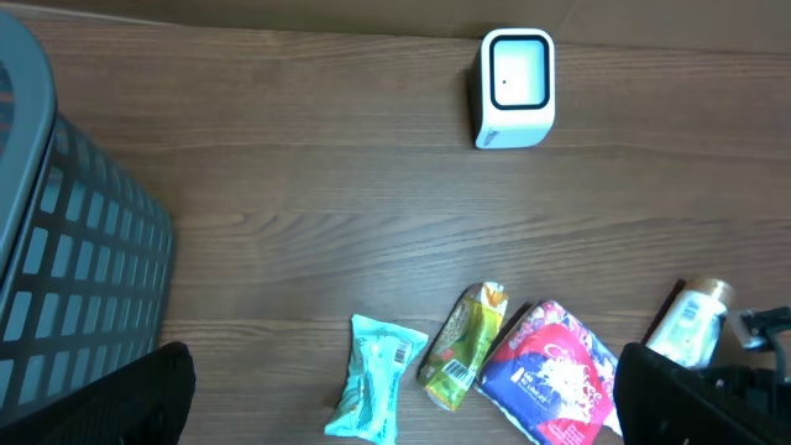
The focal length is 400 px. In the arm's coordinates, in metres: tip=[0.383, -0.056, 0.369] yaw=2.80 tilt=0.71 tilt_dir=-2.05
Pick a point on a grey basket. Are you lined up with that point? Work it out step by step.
Grey basket: at (87, 234)
Going straight down, the gripper lands at: (359, 332)
Error right in the picture ≈ -0.193 m
Error up in the picture ≈ 0.068 m
Picture right, in the arm's axes = (cos(yaw), sin(yaw)) = (cos(2.80), sin(2.80)) = (-0.942, 0.335)
Picture up, in the arm's axes = (-sin(yaw), cos(yaw)) = (-0.335, -0.942)
Move = error right · picture right + error up · picture up = -0.193 · (-0.942, 0.335) + 0.068 · (-0.335, -0.942) = (0.159, -0.129) m
Target = tip + move = (0.383, -0.056) + (0.159, -0.129) = (0.542, -0.185) m
Length of the move = √(0.159² + (-0.129)²) = 0.205 m
Lined up (within 0.02 m)? 0.205 ≥ 0.02, so no
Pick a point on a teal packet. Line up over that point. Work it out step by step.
Teal packet: at (388, 345)
Going straight down, the gripper lands at: (359, 332)
Error right in the picture ≈ 0.032 m
Error up in the picture ≈ -0.013 m
Picture right, in the arm's axes = (cos(yaw), sin(yaw)) = (cos(2.80), sin(2.80)) = (-0.942, 0.335)
Picture up, in the arm's axes = (-sin(yaw), cos(yaw)) = (-0.335, -0.942)
Move = error right · picture right + error up · picture up = 0.032 · (-0.942, 0.335) + (-0.013) · (-0.335, -0.942) = (-0.026, 0.023) m
Target = tip + move = (0.383, -0.056) + (-0.026, 0.023) = (0.357, -0.033) m
Length of the move = √((-0.026)² + 0.023²) = 0.035 m
Lined up already (within 0.02 m)? 0.035 ≥ 0.02, so no
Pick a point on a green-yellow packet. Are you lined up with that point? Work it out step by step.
Green-yellow packet: at (449, 371)
Going straight down, the gripper lands at: (359, 332)
Error right in the picture ≈ 0.091 m
Error up in the picture ≈ -0.037 m
Picture right, in the arm's axes = (cos(yaw), sin(yaw)) = (cos(2.80), sin(2.80)) = (-0.942, 0.335)
Picture up, in the arm's axes = (-sin(yaw), cos(yaw)) = (-0.335, -0.942)
Move = error right · picture right + error up · picture up = 0.091 · (-0.942, 0.335) + (-0.037) · (-0.335, -0.942) = (-0.073, 0.065) m
Target = tip + move = (0.383, -0.056) + (-0.073, 0.065) = (0.310, 0.009) m
Length of the move = √((-0.073)² + 0.065²) = 0.098 m
Lined up (within 0.02 m)? 0.098 ≥ 0.02, so no
